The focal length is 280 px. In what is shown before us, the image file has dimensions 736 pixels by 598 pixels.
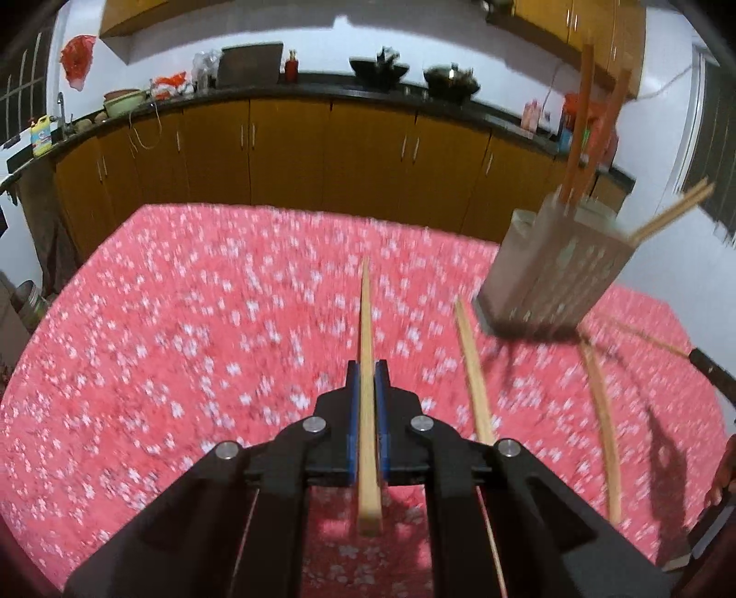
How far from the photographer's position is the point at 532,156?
45.16 inches

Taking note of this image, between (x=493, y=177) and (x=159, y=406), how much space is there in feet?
5.016

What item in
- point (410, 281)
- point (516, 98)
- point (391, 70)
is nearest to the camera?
point (410, 281)

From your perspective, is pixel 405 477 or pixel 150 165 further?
pixel 150 165

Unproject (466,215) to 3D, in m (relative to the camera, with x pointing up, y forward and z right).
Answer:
(0.458, 1.410, 0.534)

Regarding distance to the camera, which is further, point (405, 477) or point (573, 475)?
point (573, 475)

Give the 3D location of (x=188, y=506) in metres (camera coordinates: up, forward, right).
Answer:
(-0.046, 0.040, -0.039)

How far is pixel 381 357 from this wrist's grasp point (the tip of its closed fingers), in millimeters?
92

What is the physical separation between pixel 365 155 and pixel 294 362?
1222 millimetres

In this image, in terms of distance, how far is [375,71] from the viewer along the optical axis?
104.1cm

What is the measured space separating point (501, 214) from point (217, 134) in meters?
1.547

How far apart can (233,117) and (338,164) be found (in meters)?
0.571

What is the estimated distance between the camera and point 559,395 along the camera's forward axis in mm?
212

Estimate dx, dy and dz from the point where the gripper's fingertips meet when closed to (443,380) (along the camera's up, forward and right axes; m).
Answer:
(-0.029, 0.083, 0.061)

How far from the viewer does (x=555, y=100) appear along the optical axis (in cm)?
129.9

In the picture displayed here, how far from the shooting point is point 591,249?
17.8cm

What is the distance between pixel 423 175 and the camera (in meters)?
1.263

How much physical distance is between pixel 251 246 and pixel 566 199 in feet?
1.009

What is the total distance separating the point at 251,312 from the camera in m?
0.233

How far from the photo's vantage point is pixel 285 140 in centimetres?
111.9

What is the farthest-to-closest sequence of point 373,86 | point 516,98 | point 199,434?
point 516,98
point 373,86
point 199,434

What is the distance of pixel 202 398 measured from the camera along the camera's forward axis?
16.8 cm

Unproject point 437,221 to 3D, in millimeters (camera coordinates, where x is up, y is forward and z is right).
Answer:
(421, 1443, 379)

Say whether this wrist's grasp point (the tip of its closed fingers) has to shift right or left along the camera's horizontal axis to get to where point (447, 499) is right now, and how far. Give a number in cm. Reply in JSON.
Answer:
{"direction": "right", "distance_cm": 1.7}

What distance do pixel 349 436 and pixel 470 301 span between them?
248 mm

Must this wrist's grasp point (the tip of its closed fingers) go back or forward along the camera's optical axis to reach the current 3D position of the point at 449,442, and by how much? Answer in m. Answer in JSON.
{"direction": "back", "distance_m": 0.064}

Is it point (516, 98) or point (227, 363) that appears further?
point (516, 98)
